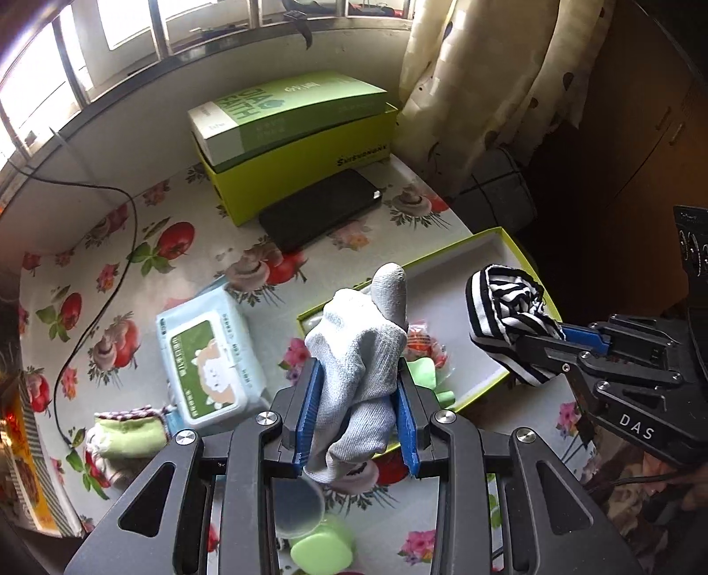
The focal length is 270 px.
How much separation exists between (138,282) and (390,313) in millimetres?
373

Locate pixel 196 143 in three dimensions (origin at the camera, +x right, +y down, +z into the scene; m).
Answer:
(-0.217, -0.213, 0.288)

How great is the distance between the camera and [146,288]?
11.71 inches

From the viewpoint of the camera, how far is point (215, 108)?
0.837ft

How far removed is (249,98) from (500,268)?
0.350 metres

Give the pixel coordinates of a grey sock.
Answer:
[359, 353]

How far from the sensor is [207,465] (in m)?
0.061

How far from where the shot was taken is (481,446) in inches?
2.49

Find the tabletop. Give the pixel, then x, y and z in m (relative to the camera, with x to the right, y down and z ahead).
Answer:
(133, 274), at (-0.322, -0.034, 0.305)

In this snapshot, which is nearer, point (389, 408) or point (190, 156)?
point (389, 408)

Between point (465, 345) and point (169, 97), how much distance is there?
52.8cm

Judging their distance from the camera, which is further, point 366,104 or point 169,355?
point 366,104

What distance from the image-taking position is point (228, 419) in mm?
192

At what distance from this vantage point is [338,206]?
0.351 m

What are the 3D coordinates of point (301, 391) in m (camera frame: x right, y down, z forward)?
(-0.019, 0.034, 0.093)

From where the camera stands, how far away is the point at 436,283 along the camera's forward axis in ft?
1.024

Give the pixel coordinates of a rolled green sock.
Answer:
(129, 433)

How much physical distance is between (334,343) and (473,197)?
625mm

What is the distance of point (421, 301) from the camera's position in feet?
0.994

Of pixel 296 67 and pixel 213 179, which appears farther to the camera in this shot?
pixel 296 67
